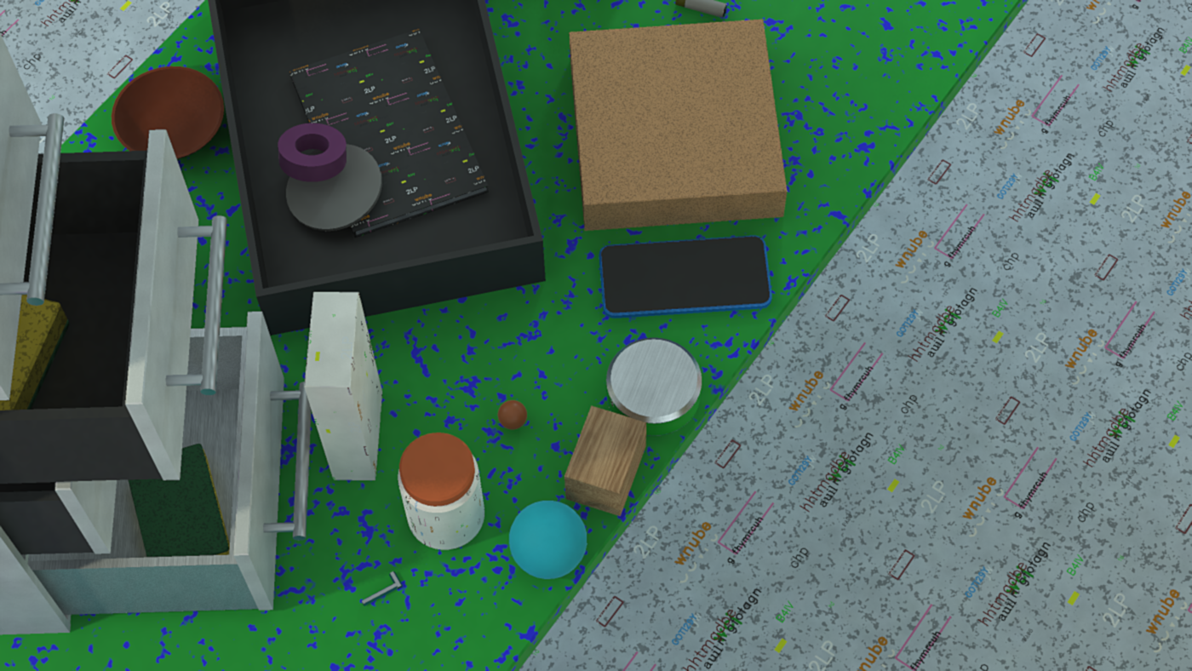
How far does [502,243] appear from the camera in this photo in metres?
1.82

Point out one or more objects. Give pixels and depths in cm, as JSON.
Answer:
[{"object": "ball", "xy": [512, 415], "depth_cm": 179.2}, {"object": "phone", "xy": [684, 277], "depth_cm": 187.4}]

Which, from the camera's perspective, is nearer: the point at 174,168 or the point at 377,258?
the point at 174,168

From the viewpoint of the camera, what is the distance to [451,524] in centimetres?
170.6

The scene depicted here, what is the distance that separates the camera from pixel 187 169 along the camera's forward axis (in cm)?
194.4

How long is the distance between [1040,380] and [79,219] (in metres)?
1.62

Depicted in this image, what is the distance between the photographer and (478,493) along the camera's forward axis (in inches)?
67.17

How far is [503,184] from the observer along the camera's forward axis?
1.93 metres

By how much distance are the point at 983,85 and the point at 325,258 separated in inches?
56.88

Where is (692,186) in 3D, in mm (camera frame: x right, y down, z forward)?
(90, -139, 1873)

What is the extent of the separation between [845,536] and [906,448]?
158 mm

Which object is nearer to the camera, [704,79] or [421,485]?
[421,485]

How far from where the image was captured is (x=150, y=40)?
308.7cm

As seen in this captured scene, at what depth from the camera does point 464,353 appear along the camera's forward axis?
184.9 centimetres

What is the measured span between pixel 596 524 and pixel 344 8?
610 mm

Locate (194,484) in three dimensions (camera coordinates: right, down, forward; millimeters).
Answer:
(-348, 129, 1750)

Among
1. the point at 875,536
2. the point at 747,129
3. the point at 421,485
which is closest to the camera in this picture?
the point at 421,485

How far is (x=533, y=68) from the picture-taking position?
199.4 centimetres
